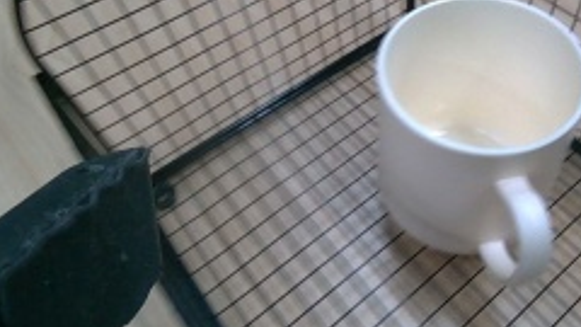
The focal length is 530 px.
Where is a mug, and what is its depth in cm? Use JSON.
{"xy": [482, 66], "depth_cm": 24.9}
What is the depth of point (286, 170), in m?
0.292
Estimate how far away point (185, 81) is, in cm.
34.2
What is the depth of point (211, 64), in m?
0.349
